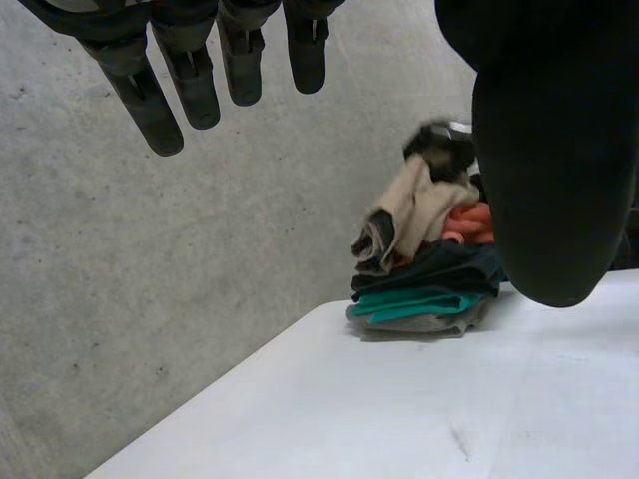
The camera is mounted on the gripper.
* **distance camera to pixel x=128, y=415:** 0.629 metres
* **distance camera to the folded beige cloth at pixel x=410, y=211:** 0.583 metres
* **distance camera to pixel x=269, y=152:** 0.969 metres
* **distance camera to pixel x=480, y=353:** 0.515 metres
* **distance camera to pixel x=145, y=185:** 0.717 metres
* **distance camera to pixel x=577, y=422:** 0.352 metres
